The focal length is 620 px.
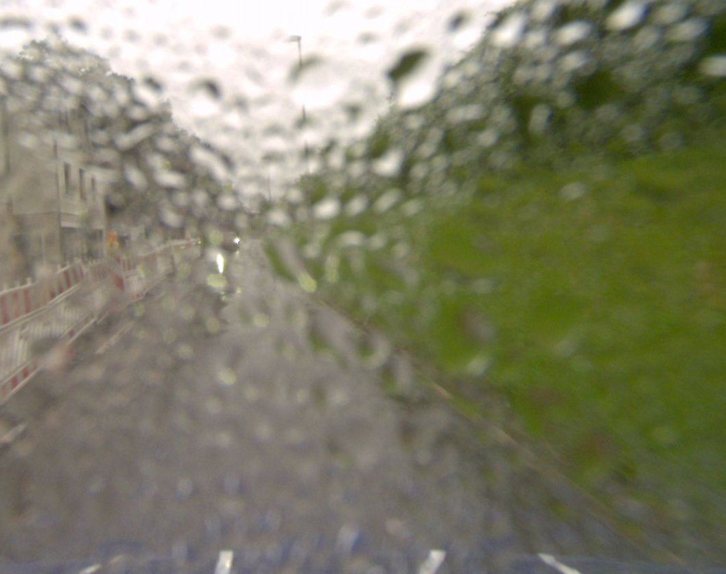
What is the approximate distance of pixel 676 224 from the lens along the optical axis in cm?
693

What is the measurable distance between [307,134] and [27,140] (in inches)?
415

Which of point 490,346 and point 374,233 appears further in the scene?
point 374,233

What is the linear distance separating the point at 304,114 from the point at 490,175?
886 cm

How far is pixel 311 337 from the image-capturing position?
9.65m

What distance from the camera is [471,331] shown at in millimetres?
7776

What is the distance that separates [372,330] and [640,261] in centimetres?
375

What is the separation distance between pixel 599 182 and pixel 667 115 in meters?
1.30

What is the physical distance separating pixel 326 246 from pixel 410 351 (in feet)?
49.6

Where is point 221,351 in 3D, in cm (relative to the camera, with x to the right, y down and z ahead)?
(-199, 88, 836)

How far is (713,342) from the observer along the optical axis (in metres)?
4.91

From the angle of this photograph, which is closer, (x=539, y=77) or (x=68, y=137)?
(x=539, y=77)

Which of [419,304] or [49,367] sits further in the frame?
[419,304]

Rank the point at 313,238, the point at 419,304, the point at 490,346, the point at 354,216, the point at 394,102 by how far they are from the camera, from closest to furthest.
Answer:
the point at 490,346 → the point at 419,304 → the point at 394,102 → the point at 354,216 → the point at 313,238

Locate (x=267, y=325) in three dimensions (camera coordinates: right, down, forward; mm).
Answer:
(-1722, 668, 10753)

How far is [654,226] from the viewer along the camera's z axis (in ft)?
23.1

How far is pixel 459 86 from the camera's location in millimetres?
15983

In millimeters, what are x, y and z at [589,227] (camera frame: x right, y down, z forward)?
(2557, -736, 8192)

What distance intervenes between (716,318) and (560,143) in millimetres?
7910

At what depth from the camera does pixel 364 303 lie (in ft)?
36.4

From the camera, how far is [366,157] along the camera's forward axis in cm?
2757

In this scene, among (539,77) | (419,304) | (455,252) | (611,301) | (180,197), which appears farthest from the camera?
(180,197)

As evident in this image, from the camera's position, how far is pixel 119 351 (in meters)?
8.55
